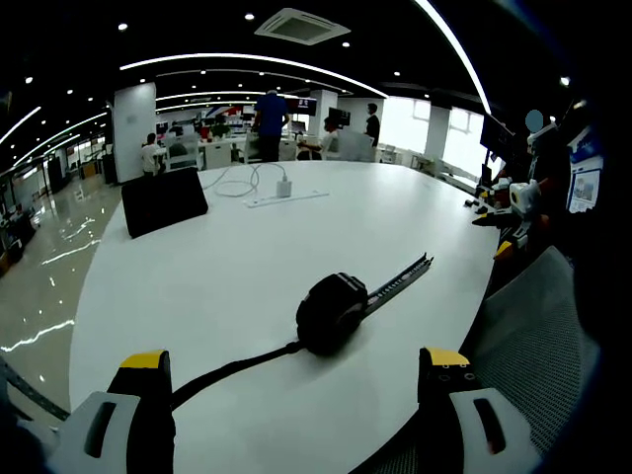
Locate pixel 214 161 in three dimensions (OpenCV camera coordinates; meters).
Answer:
(-1.397, -1.369, 2.831)

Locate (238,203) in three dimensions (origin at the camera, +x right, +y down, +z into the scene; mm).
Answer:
(-197, -136, 588)

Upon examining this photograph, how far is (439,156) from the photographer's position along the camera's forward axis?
13.797ft

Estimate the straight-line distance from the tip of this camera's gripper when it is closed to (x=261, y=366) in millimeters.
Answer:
131

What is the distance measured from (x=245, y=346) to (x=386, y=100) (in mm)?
6949

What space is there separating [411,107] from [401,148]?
1338mm

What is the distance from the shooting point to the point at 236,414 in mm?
157

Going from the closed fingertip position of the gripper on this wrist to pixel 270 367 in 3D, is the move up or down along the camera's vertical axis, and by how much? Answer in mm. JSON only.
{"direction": "down", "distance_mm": 76}

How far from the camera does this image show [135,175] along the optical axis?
145.29 inches

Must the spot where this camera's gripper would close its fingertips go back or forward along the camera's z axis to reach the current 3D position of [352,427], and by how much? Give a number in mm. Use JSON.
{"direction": "forward", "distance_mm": 38}

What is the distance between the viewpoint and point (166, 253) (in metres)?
0.36

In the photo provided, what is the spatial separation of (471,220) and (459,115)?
5.20m

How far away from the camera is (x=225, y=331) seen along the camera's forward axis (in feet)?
0.80

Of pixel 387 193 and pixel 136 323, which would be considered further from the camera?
pixel 387 193

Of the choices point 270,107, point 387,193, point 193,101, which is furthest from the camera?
point 193,101

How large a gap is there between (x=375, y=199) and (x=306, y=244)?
1.418ft

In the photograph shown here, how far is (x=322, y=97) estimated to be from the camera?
5149mm

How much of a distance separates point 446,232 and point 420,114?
5789 millimetres

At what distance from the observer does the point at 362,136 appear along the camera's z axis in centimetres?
168.6

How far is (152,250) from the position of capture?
0.36 metres

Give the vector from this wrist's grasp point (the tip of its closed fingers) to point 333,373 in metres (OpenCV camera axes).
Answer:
(0.029, 0.083, 0.094)

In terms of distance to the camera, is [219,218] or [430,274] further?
[219,218]

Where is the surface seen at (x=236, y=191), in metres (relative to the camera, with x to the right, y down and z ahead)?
(-0.239, -0.205, 0.684)

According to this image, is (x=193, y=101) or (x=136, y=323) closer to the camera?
(x=136, y=323)

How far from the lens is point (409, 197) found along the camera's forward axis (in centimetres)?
83.4

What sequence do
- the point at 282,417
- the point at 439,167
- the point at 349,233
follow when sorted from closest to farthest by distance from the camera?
the point at 282,417 → the point at 349,233 → the point at 439,167

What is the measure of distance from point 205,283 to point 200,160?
306.6 cm
